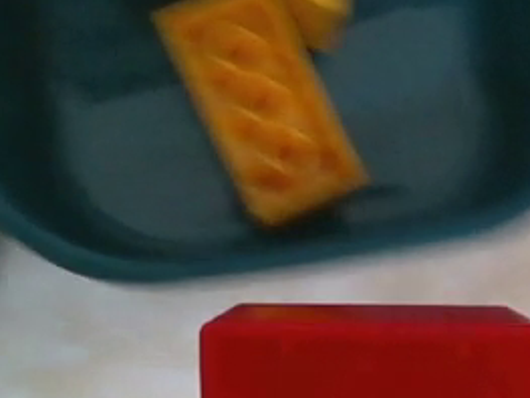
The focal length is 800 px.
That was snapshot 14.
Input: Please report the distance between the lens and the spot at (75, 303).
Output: Around 0.245m
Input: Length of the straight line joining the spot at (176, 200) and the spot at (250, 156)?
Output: Around 0.033m
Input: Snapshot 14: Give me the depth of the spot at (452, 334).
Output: Around 0.066m
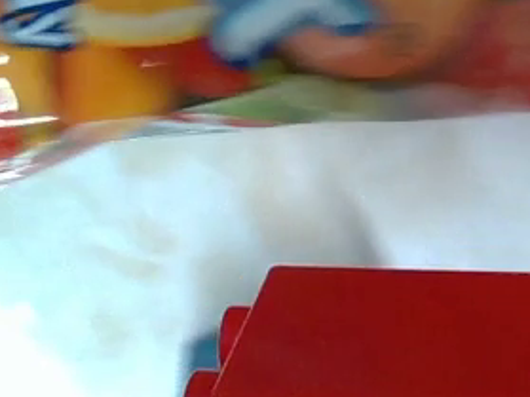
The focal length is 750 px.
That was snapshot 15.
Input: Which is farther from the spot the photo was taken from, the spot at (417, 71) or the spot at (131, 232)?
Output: The spot at (131, 232)
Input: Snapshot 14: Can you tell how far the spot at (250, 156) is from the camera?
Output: Around 0.228m
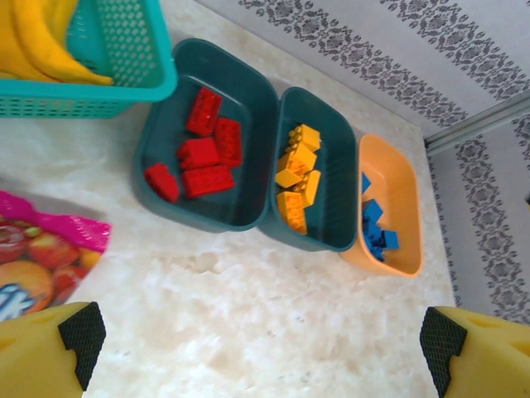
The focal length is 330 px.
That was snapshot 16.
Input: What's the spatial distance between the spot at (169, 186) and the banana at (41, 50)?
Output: Around 0.177m
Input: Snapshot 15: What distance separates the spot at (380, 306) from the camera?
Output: Around 0.089m
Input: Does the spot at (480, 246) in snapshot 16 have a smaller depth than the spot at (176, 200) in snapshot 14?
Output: No
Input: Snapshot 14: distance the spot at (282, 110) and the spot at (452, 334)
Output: Around 0.170m
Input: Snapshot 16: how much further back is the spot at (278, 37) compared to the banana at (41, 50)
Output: Around 0.290m
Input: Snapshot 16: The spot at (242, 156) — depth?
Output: Around 0.481m
